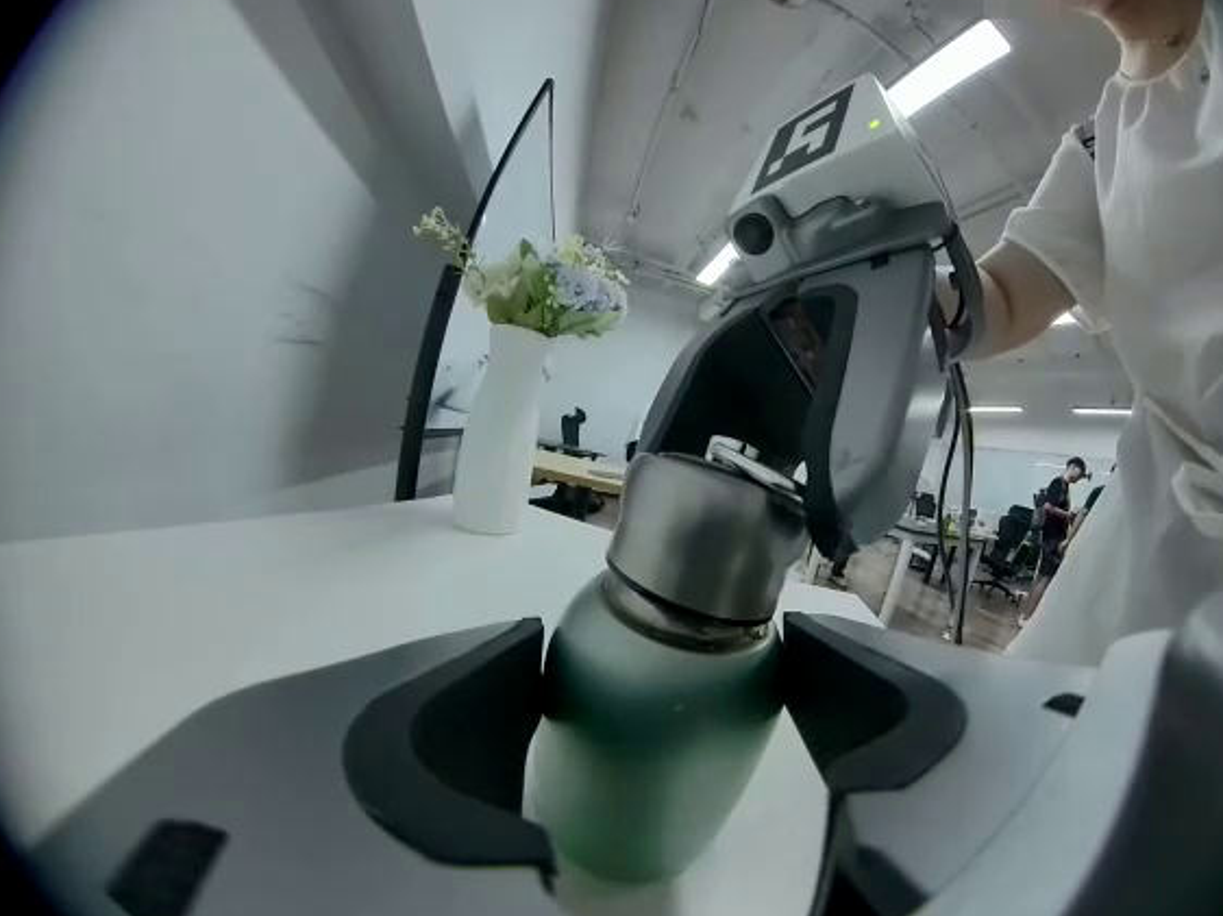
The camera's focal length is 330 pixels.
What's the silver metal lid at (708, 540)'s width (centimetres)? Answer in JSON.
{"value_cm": 5.3}
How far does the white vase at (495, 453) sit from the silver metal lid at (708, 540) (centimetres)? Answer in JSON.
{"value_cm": 32.9}
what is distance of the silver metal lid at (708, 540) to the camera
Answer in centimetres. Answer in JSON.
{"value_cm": 8.5}
